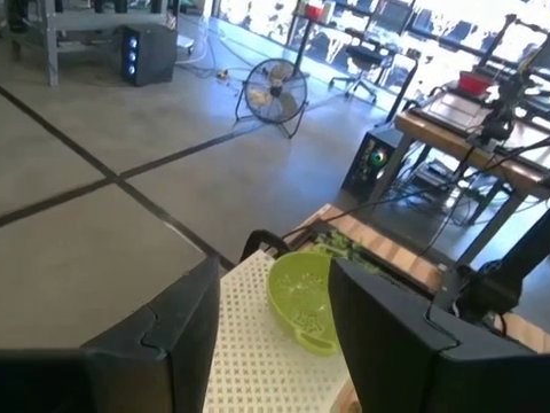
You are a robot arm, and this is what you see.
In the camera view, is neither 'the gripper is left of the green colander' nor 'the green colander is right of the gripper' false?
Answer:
yes
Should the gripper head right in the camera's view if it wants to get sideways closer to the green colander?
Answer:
yes
